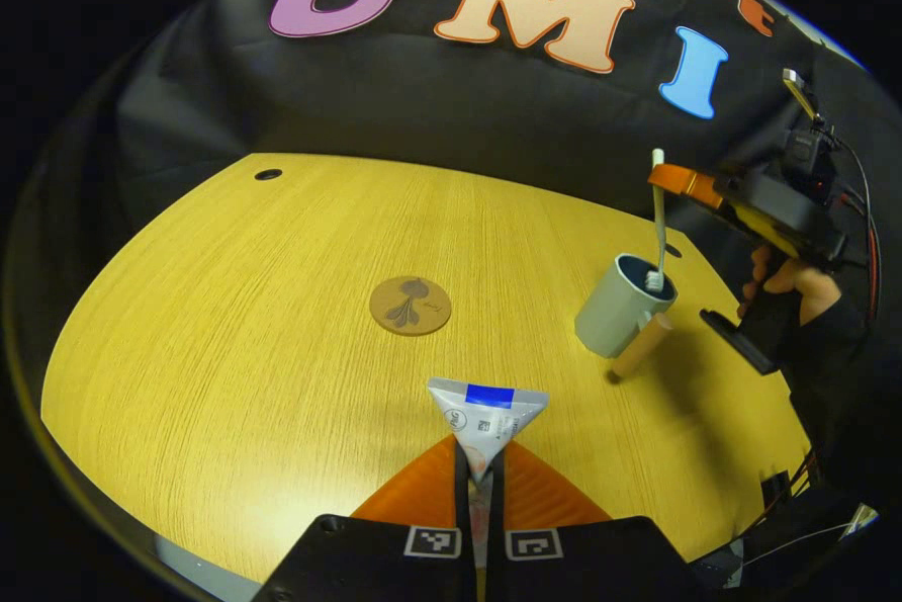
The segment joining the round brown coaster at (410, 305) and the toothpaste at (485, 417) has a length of 0.197 meters.
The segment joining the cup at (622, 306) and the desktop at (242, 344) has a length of 0.343 meters.
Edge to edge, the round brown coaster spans 0.079 meters.
